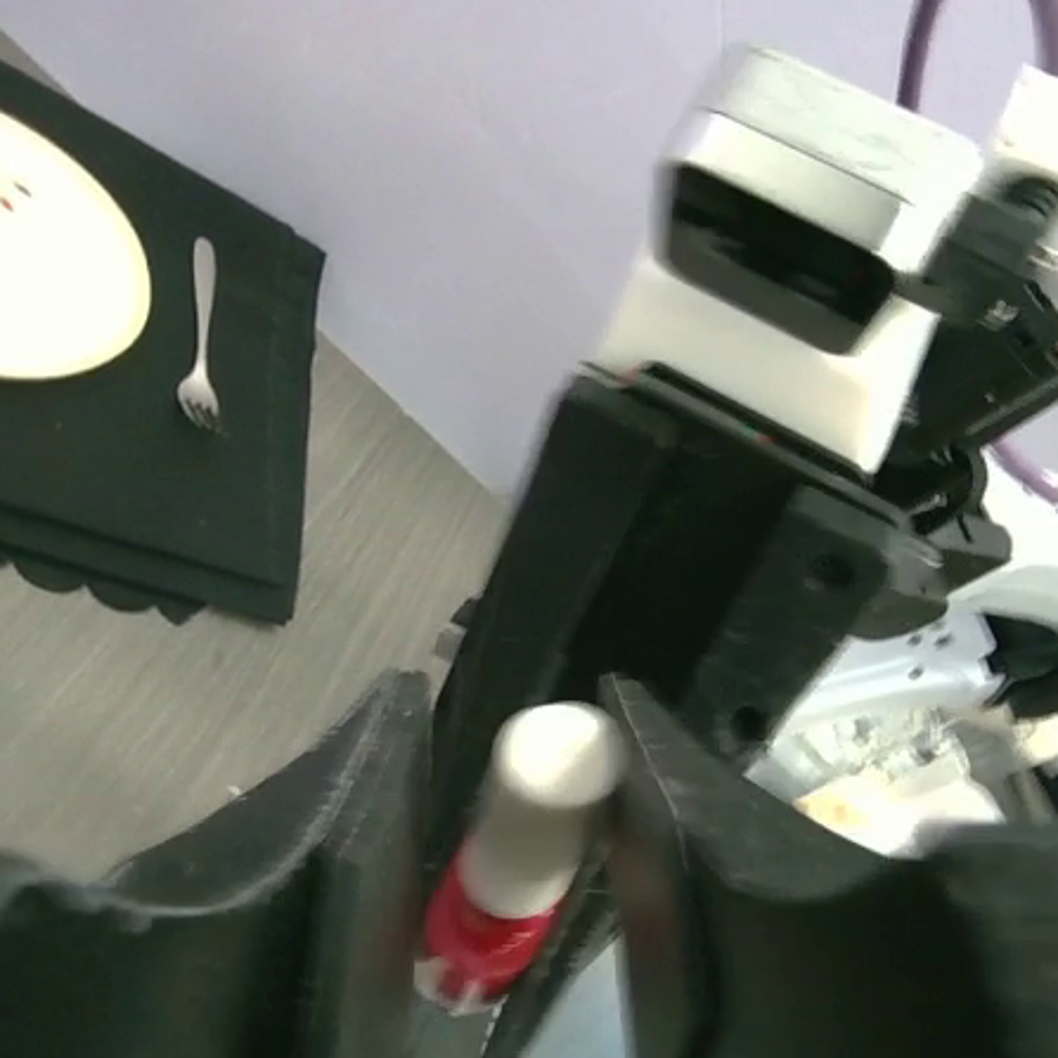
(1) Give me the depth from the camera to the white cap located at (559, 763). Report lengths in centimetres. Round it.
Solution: 12 centimetres
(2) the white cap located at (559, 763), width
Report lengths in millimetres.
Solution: 14 millimetres
